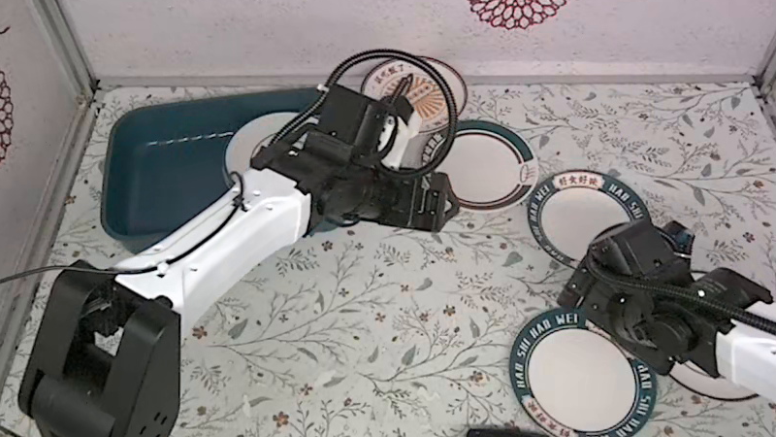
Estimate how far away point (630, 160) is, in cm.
114.5
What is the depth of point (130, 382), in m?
0.469
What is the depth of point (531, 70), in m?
1.290
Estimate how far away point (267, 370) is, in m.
0.917
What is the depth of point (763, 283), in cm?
99.8
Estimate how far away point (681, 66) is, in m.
1.286
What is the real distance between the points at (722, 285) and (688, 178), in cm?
53.9
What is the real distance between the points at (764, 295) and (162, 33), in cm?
97.6
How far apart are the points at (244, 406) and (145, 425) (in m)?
0.421
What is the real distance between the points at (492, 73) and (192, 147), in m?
0.527
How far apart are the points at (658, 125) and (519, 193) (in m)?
0.287
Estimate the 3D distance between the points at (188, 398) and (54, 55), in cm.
63.4
